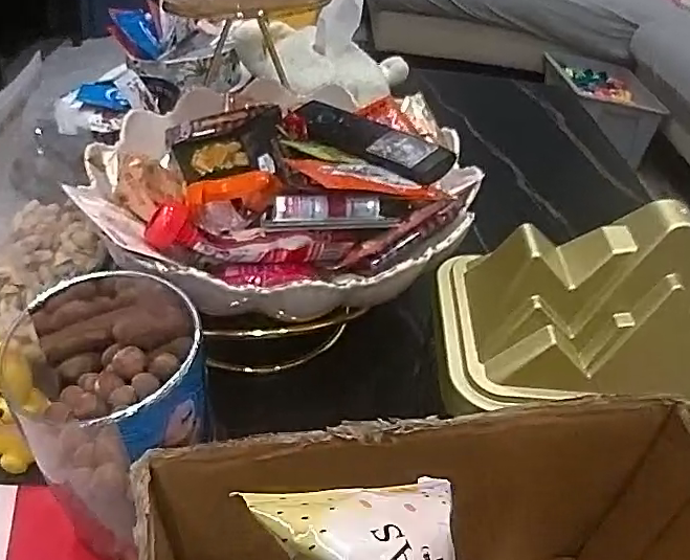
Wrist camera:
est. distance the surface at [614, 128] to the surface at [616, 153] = 85 cm
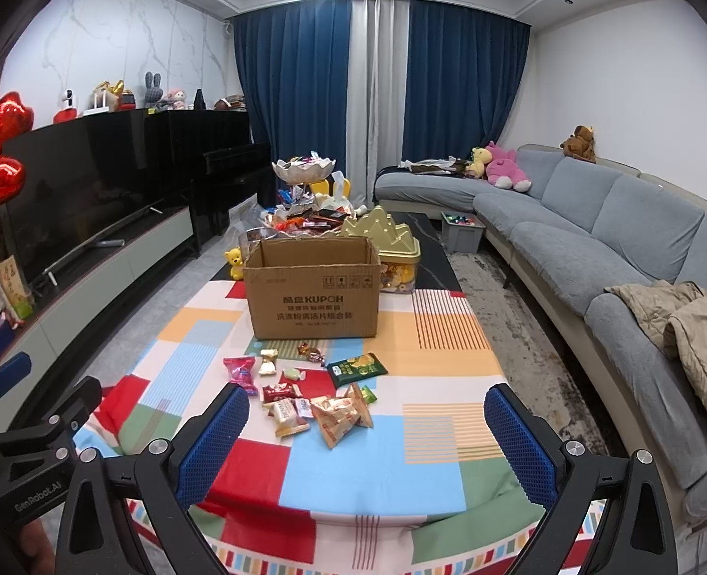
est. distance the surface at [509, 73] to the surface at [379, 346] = 313 cm
